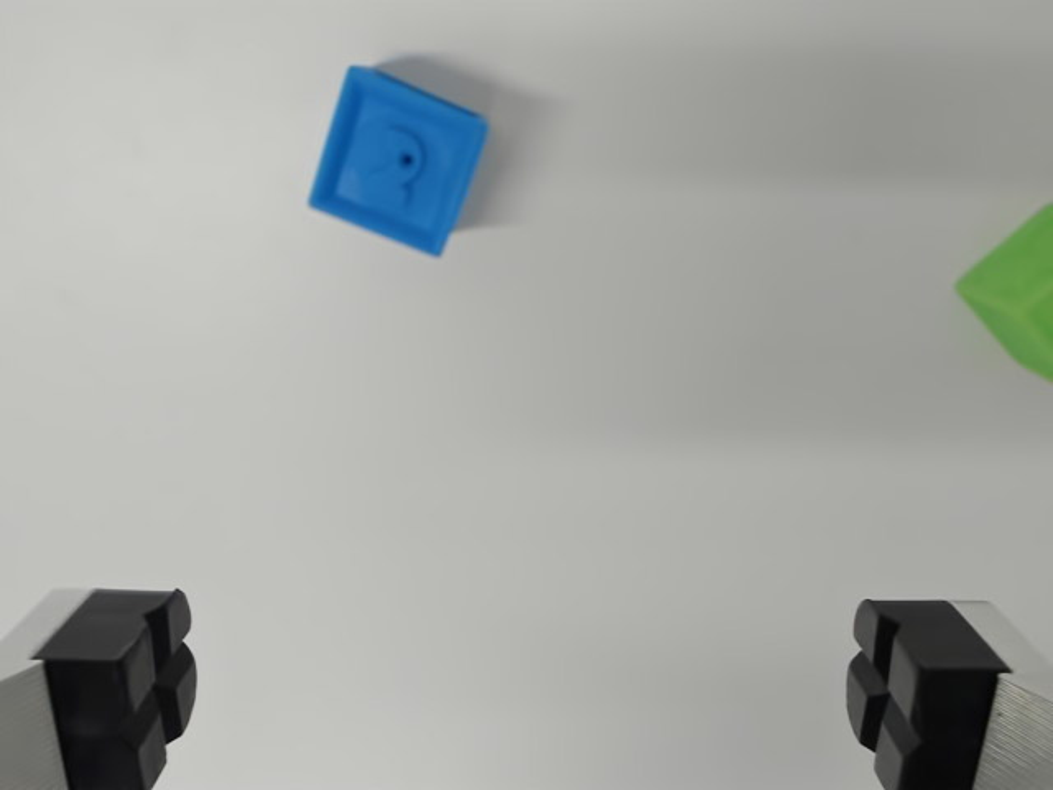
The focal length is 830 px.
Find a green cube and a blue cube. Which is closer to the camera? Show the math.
Green cube: at (1007, 288), depth ~ 35.4 cm
Blue cube: at (403, 148), depth ~ 31.3 cm
Compare the depths: 31.3 < 35.4
Closer to the camera: blue cube
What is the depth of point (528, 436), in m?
0.41
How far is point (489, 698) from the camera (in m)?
0.46
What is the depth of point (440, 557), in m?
0.43
